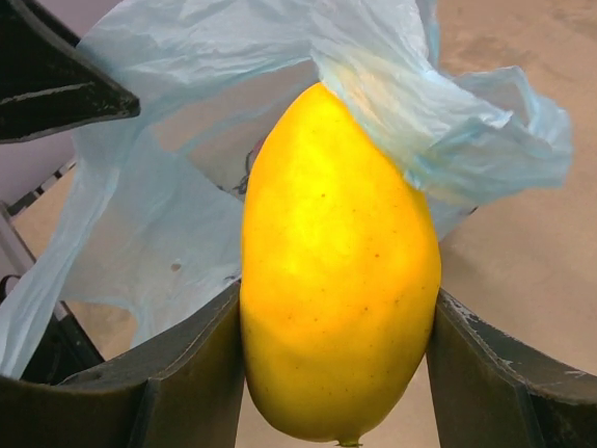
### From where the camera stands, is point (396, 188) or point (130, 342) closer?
point (396, 188)

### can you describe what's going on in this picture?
a bright yellow mango is between two dark gripper fingers at the bottom of the view. behind it is an open, pale blue plastic bag, with a black pointed object by the bag at the upper left. the surface in the background is a plain tan color.

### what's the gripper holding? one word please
mango

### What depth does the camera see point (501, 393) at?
7.2cm

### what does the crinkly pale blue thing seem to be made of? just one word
plastic

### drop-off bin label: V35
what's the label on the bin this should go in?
the drop-off bin is labeled V35.

